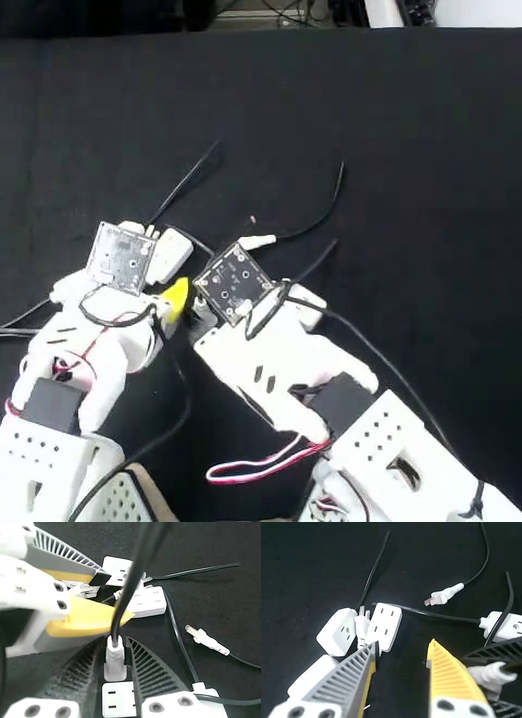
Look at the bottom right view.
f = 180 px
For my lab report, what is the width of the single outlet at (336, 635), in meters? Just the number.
0.033

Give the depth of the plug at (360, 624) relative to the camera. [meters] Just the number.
0.204

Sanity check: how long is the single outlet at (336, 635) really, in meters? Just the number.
0.056

